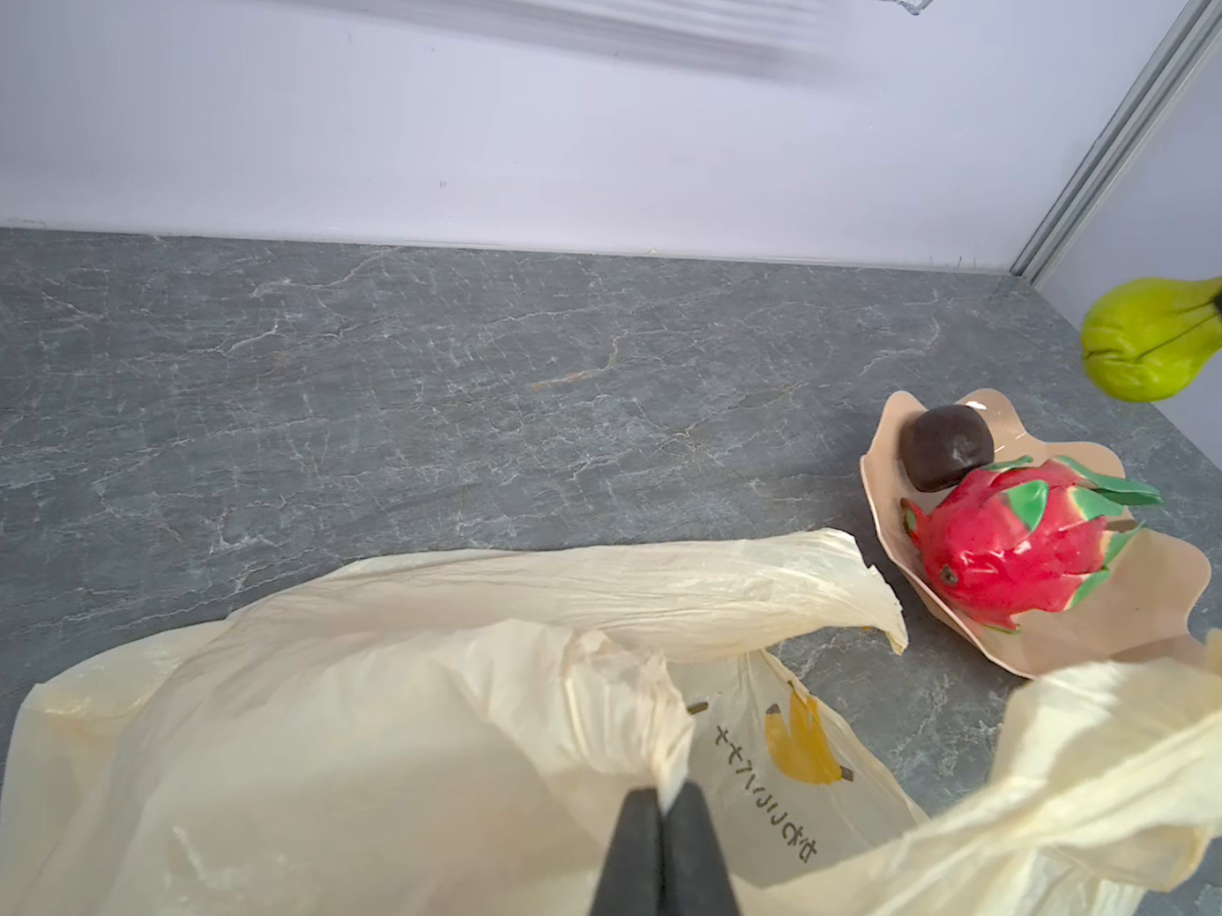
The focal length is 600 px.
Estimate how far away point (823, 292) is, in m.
0.68
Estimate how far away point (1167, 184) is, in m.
0.69
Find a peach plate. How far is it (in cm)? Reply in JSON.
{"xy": [1121, 615], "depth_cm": 42.1}
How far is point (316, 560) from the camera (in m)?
0.36
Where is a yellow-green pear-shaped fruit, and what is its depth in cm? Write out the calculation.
Position in the image: (1149, 340)
Edges: (1143, 278), (1187, 386)
Span in pixels = √((1187 − 1143)² + (386 − 278)²) = 117 px
True span ≈ 6.3 cm
Depth = focal length × true span / span in pixels = 600 × 6.3 / 117 = 32.3 cm
